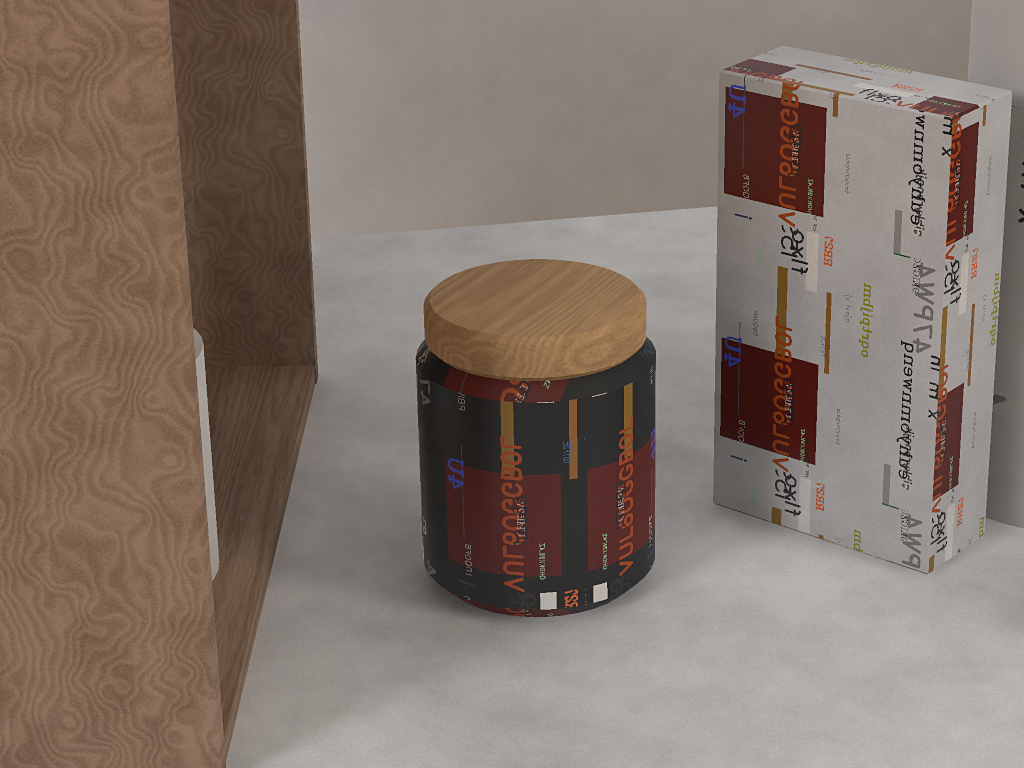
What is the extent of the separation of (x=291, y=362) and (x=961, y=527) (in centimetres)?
28.5

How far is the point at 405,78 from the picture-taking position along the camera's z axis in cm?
136.3

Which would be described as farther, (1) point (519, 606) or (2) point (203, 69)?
(2) point (203, 69)

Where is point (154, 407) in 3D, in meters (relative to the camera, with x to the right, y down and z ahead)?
(-0.097, 0.006, 0.688)

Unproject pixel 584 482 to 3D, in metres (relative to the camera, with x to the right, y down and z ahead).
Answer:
(0.023, 0.031, 0.800)

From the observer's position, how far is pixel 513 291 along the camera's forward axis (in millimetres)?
818

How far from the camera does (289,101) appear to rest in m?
0.95

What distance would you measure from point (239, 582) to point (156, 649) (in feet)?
0.38

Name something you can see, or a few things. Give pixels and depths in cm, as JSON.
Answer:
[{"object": "jar", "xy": [537, 436], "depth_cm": 79.0}]

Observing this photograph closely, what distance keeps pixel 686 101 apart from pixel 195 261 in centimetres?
48.3

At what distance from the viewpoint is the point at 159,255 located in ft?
2.20

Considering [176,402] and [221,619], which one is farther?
[221,619]

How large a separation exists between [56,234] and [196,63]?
0.29 meters

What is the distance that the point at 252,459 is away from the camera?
0.92 meters

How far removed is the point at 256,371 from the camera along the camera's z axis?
3.259ft

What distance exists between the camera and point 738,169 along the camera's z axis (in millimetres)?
840

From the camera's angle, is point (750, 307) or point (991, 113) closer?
point (991, 113)

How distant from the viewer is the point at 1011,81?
2.691ft
